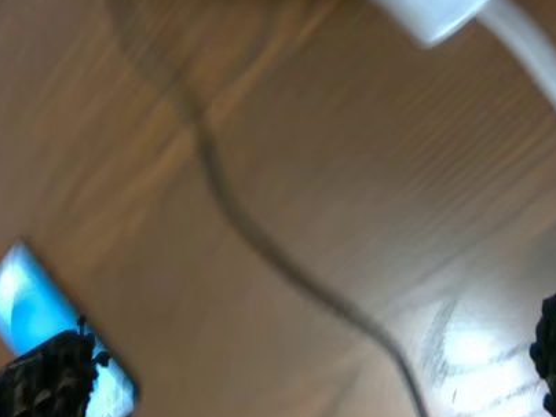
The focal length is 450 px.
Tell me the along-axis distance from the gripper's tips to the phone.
roughly 220 mm
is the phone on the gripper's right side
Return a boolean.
false
